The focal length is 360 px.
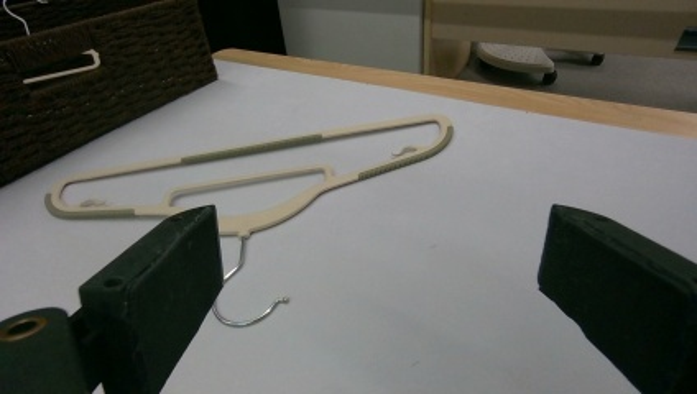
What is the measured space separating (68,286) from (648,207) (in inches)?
16.95

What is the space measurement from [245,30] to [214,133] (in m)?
1.19

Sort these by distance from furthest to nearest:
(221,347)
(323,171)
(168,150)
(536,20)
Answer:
(536,20)
(168,150)
(323,171)
(221,347)

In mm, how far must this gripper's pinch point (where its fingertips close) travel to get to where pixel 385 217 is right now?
172

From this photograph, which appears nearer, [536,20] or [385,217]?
[385,217]

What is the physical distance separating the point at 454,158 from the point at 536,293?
0.486ft

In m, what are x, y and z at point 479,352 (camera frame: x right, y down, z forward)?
(0.072, 0.086, 0.195)

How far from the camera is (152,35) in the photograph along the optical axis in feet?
1.47

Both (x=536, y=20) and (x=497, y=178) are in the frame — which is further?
(x=536, y=20)

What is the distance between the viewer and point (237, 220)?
29.3 centimetres

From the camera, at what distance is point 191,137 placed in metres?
0.41

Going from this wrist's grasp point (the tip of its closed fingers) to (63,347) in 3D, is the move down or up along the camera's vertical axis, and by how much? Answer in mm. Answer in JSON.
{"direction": "down", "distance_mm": 16}

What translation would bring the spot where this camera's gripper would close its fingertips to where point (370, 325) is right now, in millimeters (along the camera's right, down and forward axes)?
(5, 71, 102)

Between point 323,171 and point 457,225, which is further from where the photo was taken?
point 323,171

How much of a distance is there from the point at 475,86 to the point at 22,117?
0.53 meters

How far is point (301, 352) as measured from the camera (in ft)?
0.68

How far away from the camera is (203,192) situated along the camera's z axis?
332 millimetres

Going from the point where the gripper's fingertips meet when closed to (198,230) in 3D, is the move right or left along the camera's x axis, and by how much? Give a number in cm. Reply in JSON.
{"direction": "left", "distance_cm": 4.3}

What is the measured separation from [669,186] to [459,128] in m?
0.17

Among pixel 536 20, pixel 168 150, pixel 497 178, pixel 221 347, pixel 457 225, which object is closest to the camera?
pixel 221 347

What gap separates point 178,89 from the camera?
0.50 meters

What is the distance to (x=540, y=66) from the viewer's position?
1645 mm

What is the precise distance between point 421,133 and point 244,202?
0.622ft

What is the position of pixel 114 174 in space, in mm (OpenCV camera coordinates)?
(-242, -23, 368)

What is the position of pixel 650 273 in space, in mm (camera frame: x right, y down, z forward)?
(50, 13, 59)

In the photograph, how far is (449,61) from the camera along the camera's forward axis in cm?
169.7

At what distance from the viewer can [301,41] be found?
5.729ft
